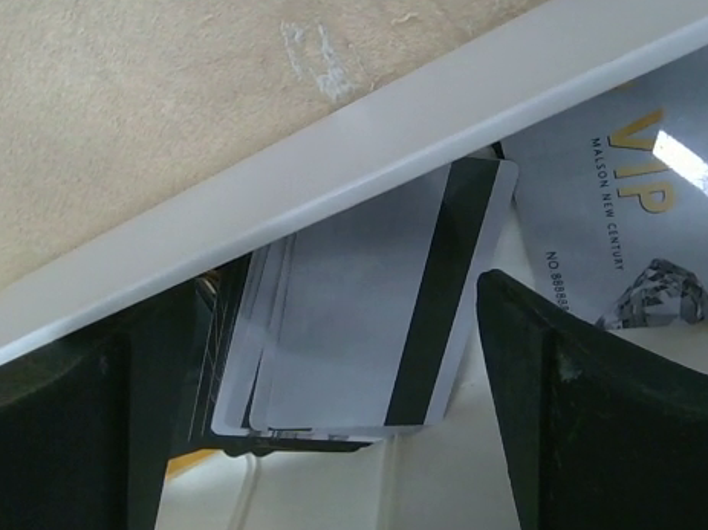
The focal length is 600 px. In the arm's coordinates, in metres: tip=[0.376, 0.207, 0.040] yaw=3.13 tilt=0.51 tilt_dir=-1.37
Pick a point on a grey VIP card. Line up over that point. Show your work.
Grey VIP card: pixel (641, 208)
Where the gripper would land: (339, 268)
Error right in the picture: about 0.075 m
Error up in the picture: about 0.017 m
Picture right, in the arm's axes = (cos(yaw), sin(yaw)) = (cos(3.13), sin(3.13)) = (-1.000, 0.012)
Picture up, in the arm's axes = (-sin(yaw), cos(yaw)) = (-0.012, -1.000)
Move = error right * picture right + error up * picture up = 0.075 * (-1.000, 0.012) + 0.017 * (-0.012, -1.000) = (-0.075, -0.016) m
New position = tip + move = (0.376, 0.207) + (-0.075, -0.016) = (0.301, 0.191) m
Distance to move = sqrt((-0.075)^2 + (-0.016)^2) = 0.077 m
Lined up before the move (within 0.02 m)? 0.077 >= 0.02, so no
